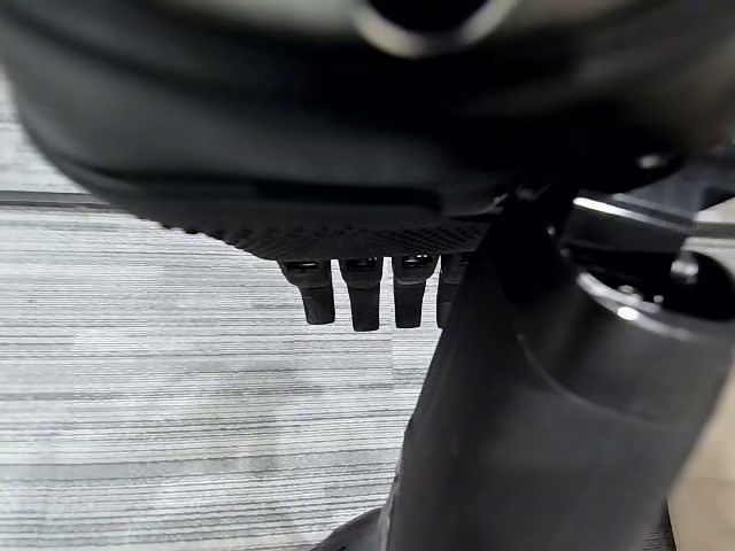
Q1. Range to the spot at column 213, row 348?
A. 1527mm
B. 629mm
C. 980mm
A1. B

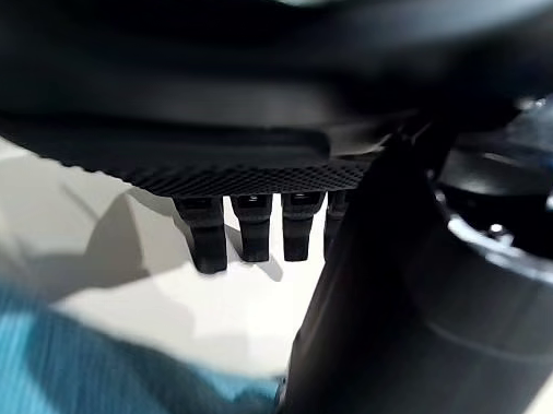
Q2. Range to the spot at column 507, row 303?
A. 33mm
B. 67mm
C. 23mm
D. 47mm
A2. D

